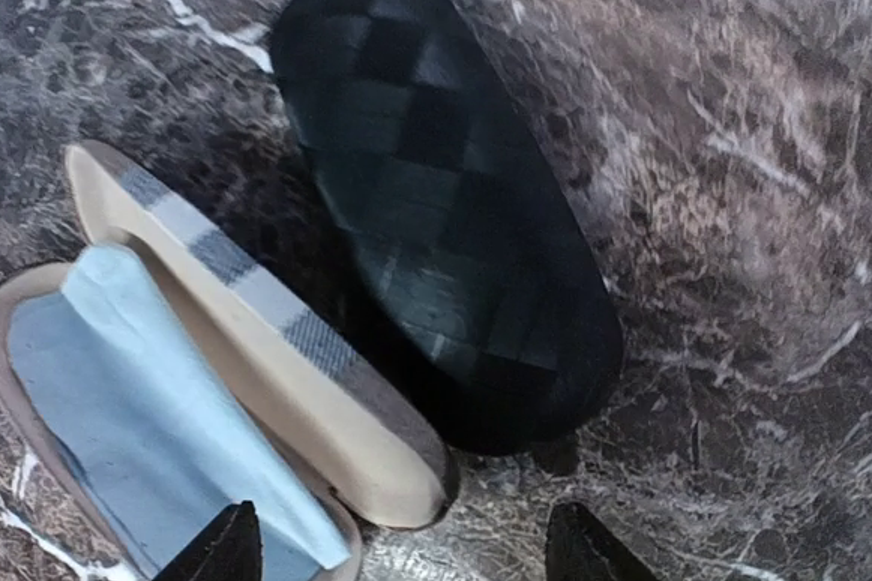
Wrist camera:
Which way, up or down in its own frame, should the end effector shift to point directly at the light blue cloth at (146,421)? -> To aim directly at the light blue cloth at (146,421), the end effector must shift, in its own frame, down.
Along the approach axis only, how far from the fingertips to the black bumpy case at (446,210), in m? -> Still 0.058m.
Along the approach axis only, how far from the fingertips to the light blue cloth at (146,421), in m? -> Still 0.054m.
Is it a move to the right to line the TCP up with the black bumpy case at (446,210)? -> yes
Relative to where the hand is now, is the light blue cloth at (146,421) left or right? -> Pretty sure it's left.
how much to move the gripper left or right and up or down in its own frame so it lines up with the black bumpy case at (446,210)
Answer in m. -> Move the gripper 0.011m to the right and 0.046m up.
